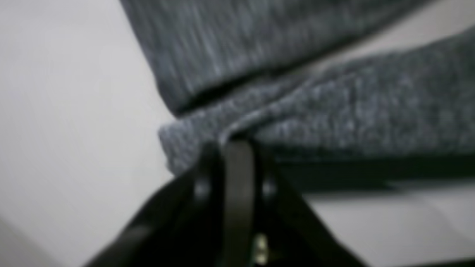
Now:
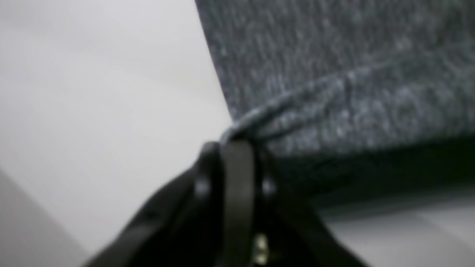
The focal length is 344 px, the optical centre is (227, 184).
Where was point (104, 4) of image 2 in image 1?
out of view
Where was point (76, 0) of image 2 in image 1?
out of view
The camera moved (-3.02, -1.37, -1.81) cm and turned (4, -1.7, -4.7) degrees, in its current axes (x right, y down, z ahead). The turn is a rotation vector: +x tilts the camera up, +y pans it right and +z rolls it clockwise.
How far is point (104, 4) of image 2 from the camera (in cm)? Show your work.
Same point in image 1: out of view, so can't triangulate
Depth by eye ≈ 20.0 cm
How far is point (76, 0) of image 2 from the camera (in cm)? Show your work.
Same point in image 1: out of view, so can't triangulate
Depth by eye ≈ 20.5 cm
